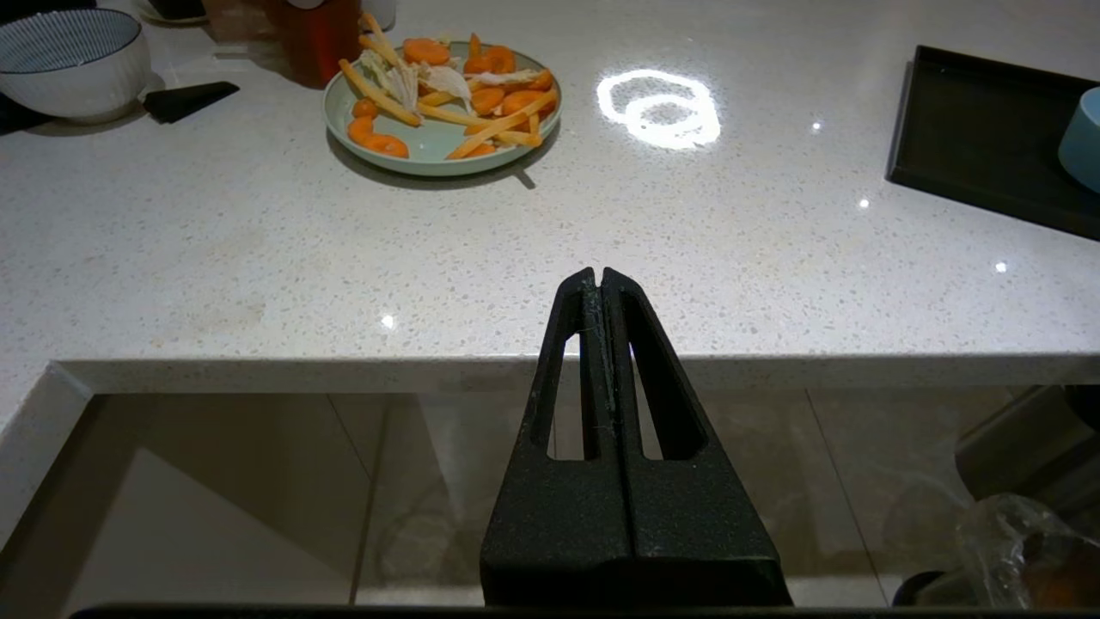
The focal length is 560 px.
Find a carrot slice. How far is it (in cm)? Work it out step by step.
Pixel: (425, 50)
Opposite edges: (402, 48), (450, 54)
Size in the image = √((450 − 402)² + (54 − 48)²) = 48 px
Physical size ≈ 4.0 cm
Distance from the camera = focal length × physical size / size in the image = 560 × 4.0 / 48 = 46.7 cm
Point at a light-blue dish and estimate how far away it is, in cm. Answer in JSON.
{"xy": [433, 138], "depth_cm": 45.0}
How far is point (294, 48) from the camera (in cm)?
47.6
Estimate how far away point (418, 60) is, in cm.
47.6
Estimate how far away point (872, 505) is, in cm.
116.5
